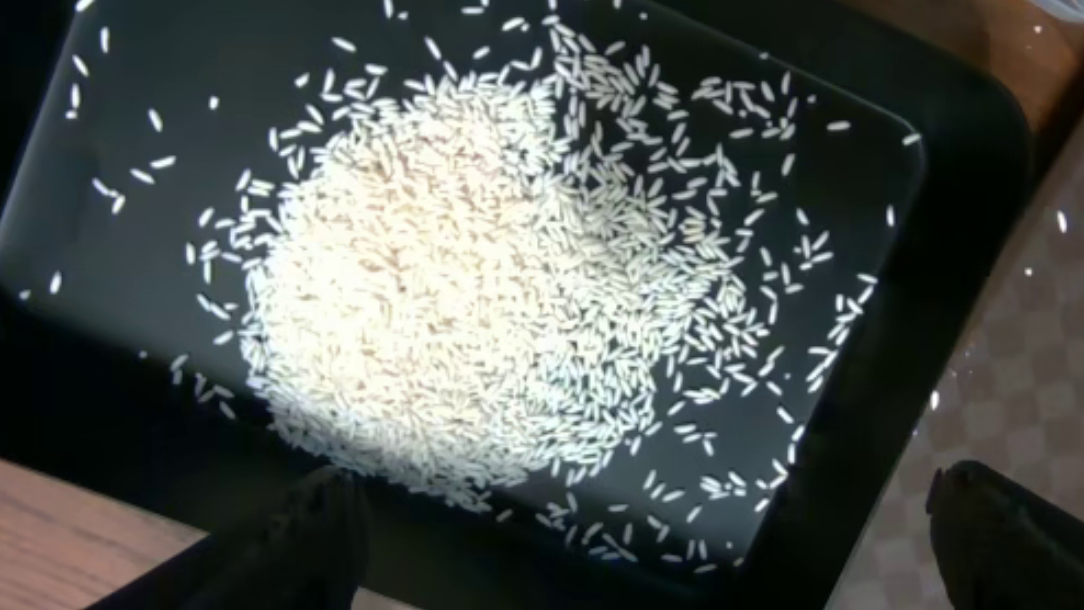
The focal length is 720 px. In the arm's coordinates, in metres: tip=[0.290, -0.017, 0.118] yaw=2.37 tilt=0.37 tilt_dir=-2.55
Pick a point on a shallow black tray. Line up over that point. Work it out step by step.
Shallow black tray: pixel (80, 415)
Going straight down, the gripper lands at: (607, 324)
Offset right in the picture ≈ -0.149 m
Offset up in the picture ≈ -0.023 m
Picture right, in the arm's axes = (cos(yaw), sin(yaw)) = (cos(2.37), sin(2.37)) = (-0.717, 0.697)
Picture up, in the arm's axes = (-sin(yaw), cos(yaw)) = (-0.697, -0.717)
Move = offset right × picture right + offset up × picture up = -0.149 × (-0.717, 0.697) + (-0.023) × (-0.697, -0.717) = (0.123, -0.087) m
Target = tip + move = (0.290, -0.017) + (0.123, -0.087) = (0.413, -0.104) m
Length of the move = √(0.123² + (-0.087)²) = 0.151 m
Lined up already (within 0.02 m)? 0.151 ≥ 0.02, so no
